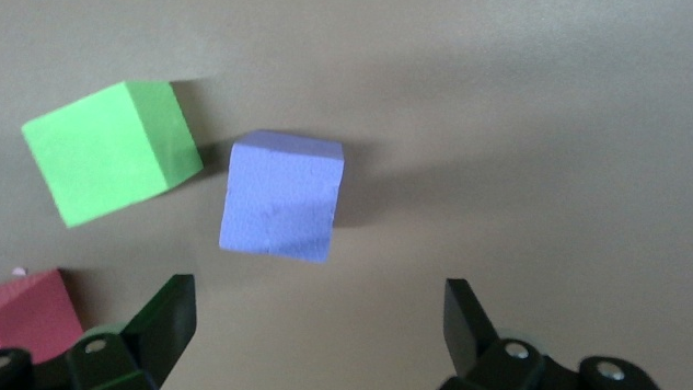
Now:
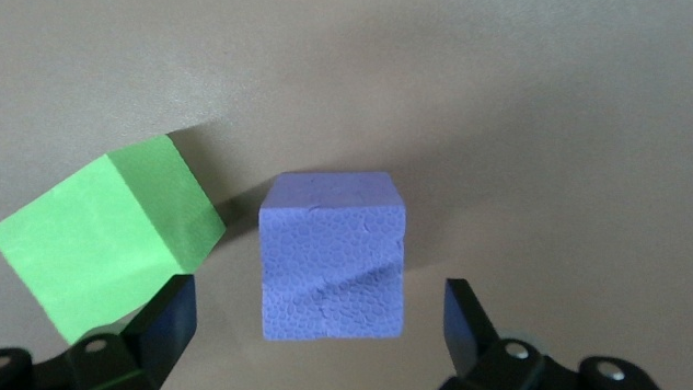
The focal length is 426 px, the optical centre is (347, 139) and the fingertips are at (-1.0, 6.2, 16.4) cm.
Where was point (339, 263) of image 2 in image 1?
[286, 196]
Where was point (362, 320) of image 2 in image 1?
[298, 244]
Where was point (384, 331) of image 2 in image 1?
[313, 256]
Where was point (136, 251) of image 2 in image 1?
[132, 161]
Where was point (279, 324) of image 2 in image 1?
[233, 236]
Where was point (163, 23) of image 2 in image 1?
out of view
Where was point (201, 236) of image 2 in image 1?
[184, 164]
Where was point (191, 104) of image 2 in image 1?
[192, 61]
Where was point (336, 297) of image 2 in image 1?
[280, 223]
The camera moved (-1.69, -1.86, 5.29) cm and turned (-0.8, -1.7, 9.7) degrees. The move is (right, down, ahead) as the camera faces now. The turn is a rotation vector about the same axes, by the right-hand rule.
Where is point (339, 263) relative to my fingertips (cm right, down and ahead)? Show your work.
Same point in image 1: (286, 196)
Lens distortion: small
Without the rotation = (286, 196) rotated by (0.8, 1.7, -9.7) degrees = (309, 198)
Shift in y = 198 - 263 = -65 px
Pixels from centre = 198 - 139 = 59 px
Depth = (focal length * move down - pixels from centre * move ahead) / shift = (426 * (-1.86) - 59 * 5.29) / (-65) = (-792.36 - 312.11) / (-65) = -1104.47 / (-65) = 17.0 cm
Right of the camera = (x - centre x) * depth / focal length = (339 - 347) * 17.0 / 426 = -0.3 cm
Down from the camera = (y - centre y) * depth / focal length = (263 - 139) * 17.0 / 426 = 4.9 cm
From the fingertips = (right, down, depth) - fingertips = (-0.3, 4.9, 17.0) - (-1.0, 6.2, 16.4) = (0.7, -1.3, 0.6) cm
Would the fingertips close on that exact spot? maybe
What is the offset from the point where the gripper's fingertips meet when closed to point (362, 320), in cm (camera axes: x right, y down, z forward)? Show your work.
Same point in image 1: (298, 244)
Lens distortion: small
Without the rotation = (298, 244) rotated by (0.8, 1.7, -9.7) degrees = (329, 243)
Shift in y = 243 - 320 = -77 px
Pixels from centre = 243 - 139 = 104 px
Depth = (focal length * move down - pixels from centre * move ahead) / shift = (426 * (-1.86) - 104 * 5.29) / (-77) = (-792.36 - 550.16) / (-77) = -1342.52 / (-77) = 17.4 cm
Right of the camera = (x - centre x) * depth / focal length = (362 - 347) * 17.4 / 426 = 0.6 cm
Down from the camera = (y - centre y) * depth / focal length = (320 - 139) * 17.4 / 426 = 7.4 cm
From the fingertips = (right, down, depth) - fingertips = (0.6, 7.4, 17.4) - (-1.0, 6.2, 16.4) = (1.6, 1.2, 1.0) cm
Would the fingertips close on that exact spot? maybe
